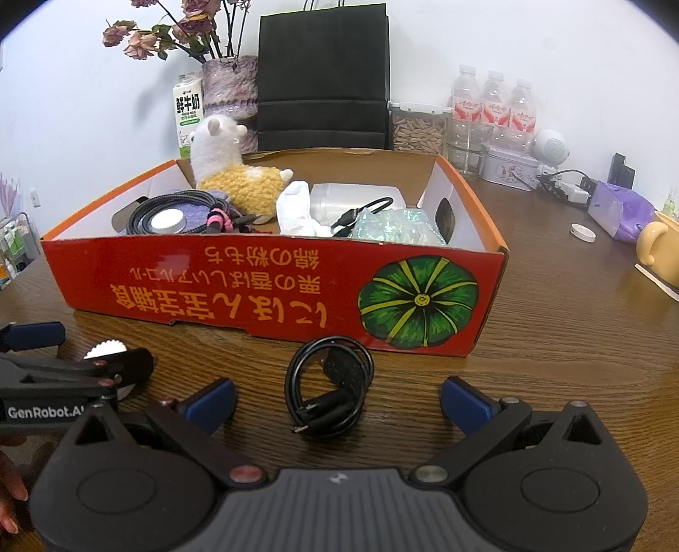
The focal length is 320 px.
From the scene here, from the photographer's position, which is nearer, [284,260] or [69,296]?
[284,260]

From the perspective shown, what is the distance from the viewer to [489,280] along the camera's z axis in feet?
0.454

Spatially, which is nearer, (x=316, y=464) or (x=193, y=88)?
(x=316, y=464)

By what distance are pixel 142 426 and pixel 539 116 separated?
78.5 centimetres

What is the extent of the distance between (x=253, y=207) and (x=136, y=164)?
0.801m

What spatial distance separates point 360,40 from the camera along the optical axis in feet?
1.351

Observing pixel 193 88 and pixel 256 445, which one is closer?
pixel 256 445

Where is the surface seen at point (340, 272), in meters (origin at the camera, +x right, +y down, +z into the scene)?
(0.000, -0.016, 0.147)

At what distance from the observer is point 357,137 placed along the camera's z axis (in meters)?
0.528

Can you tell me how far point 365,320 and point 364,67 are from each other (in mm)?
515

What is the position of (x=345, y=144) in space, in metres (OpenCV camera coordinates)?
(0.010, -0.306, 0.540)

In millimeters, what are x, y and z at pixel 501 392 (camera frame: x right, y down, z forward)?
(90, 48, 156)

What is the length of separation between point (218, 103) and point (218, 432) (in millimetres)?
638

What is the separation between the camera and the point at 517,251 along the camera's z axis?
0.937ft

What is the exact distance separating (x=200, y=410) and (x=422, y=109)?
1.878ft

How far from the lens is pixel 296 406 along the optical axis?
0.474 ft

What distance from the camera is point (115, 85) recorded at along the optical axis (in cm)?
59.9

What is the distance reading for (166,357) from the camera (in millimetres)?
175

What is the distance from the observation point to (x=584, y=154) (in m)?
0.505

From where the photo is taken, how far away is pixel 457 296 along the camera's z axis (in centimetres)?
14.6

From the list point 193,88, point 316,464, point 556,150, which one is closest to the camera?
point 316,464

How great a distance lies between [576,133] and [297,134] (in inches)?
24.61

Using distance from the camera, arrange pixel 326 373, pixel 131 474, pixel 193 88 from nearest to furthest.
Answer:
pixel 131 474
pixel 326 373
pixel 193 88
